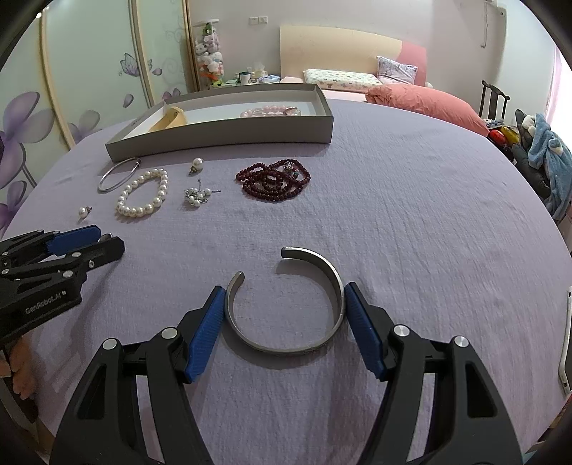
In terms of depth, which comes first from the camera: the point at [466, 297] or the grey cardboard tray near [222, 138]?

point at [466, 297]

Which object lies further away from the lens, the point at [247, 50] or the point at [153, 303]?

point at [247, 50]

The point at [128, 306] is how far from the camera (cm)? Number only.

11.6

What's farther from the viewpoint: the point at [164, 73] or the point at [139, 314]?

point at [164, 73]

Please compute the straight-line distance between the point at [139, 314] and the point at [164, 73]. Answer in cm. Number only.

194.2

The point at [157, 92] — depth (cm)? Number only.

120.5

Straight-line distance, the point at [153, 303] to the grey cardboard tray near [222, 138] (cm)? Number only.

19.6

